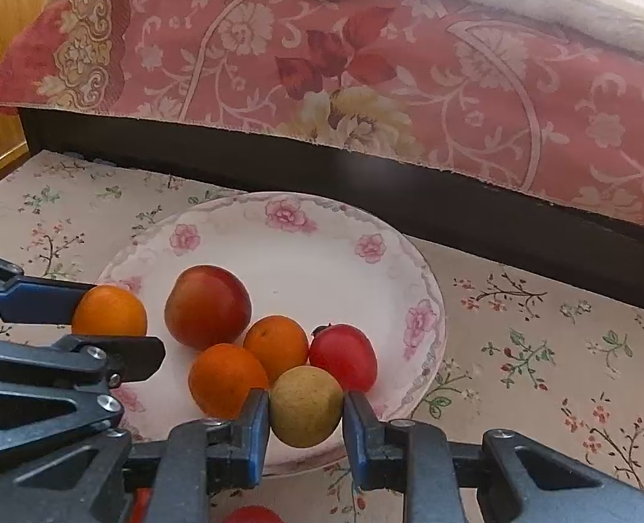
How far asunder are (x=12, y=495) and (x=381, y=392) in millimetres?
164

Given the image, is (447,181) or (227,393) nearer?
(227,393)

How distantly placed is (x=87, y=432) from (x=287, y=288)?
173 millimetres

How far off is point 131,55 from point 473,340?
0.33 m

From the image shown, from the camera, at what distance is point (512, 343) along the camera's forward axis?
0.24 m

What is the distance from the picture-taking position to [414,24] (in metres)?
0.25

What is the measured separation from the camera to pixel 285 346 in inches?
7.93

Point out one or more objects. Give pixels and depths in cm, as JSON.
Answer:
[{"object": "red tomato-like fruit", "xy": [343, 356], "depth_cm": 19.7}, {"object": "yellow-green fruit", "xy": [306, 405], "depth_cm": 13.2}, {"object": "red apple", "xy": [208, 305], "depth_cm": 21.0}, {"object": "white floral plate", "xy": [330, 261], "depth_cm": 27.2}]

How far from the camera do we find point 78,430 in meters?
0.09

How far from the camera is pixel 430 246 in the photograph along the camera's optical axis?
295 millimetres

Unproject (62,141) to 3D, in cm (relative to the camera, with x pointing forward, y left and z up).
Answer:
(39.3, 25.5, 12.4)

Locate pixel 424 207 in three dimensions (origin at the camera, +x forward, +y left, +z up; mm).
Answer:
(293, -67, 36)

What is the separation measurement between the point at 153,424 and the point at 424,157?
0.699ft

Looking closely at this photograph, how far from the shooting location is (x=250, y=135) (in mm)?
315

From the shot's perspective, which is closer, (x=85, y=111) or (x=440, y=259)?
(x=440, y=259)

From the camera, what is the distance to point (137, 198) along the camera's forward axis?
13.30 inches

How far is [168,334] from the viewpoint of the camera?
23.4 cm

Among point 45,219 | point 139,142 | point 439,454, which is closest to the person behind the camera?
point 439,454
